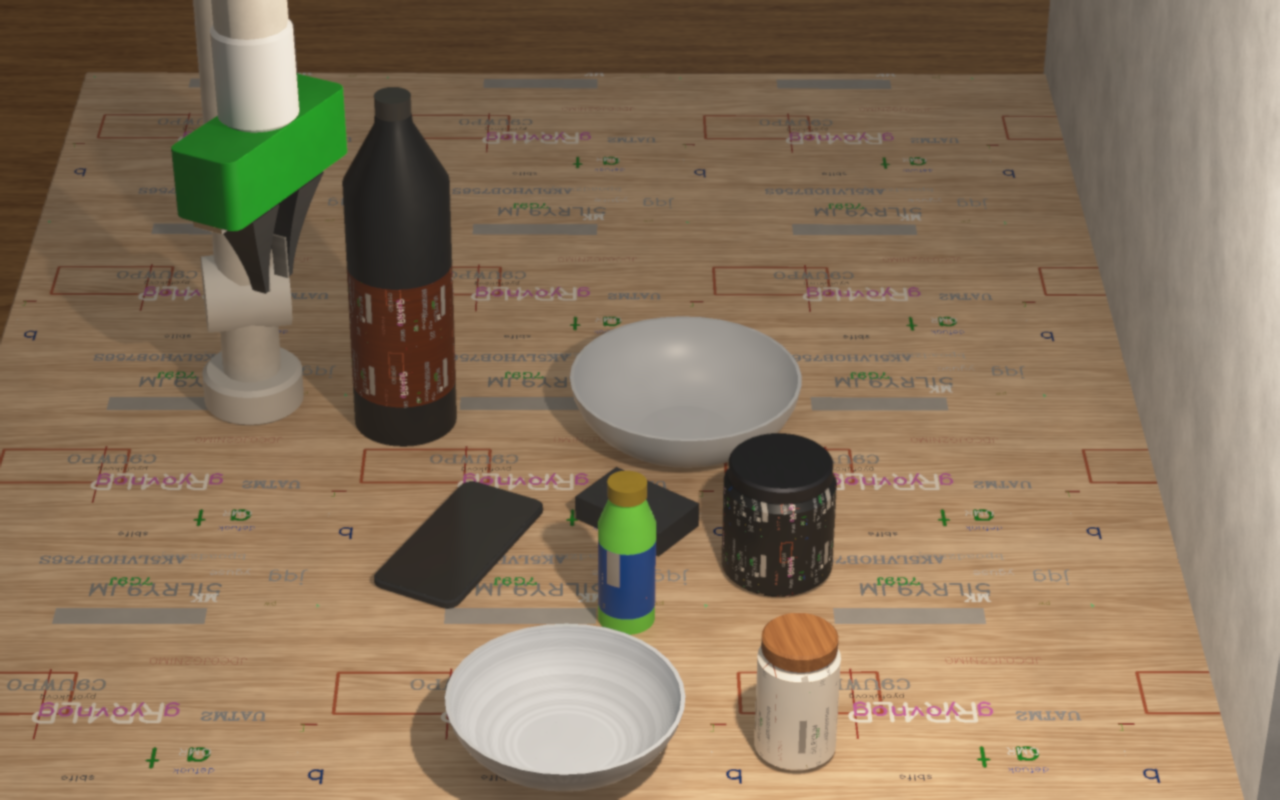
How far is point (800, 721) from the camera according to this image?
2.154 meters

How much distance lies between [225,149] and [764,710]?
562 mm

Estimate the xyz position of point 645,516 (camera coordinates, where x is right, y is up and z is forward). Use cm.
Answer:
(0.4, -8.9, 227.6)

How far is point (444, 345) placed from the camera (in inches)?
98.72

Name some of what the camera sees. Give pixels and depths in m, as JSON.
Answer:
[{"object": "jar", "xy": [778, 515], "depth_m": 2.314}, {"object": "phone", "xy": [458, 544], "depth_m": 2.407}]

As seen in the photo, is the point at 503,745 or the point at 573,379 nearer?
the point at 503,745

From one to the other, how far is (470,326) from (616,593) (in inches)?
18.72

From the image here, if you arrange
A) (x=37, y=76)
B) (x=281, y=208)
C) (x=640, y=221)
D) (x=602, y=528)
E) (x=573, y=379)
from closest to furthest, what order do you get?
(x=281, y=208) < (x=602, y=528) < (x=573, y=379) < (x=640, y=221) < (x=37, y=76)

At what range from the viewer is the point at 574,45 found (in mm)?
5111

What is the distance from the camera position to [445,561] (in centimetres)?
238.7

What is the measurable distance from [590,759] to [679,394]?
1.623ft

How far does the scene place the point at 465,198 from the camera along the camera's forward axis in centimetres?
290.2

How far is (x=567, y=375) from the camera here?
263.5 centimetres

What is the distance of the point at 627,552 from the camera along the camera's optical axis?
2279 mm

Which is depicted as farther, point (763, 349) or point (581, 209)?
point (581, 209)

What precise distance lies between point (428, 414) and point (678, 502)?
242 mm

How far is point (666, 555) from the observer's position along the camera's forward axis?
7.907 feet

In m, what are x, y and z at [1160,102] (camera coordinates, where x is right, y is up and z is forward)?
(0.433, 0.247, 2.489)
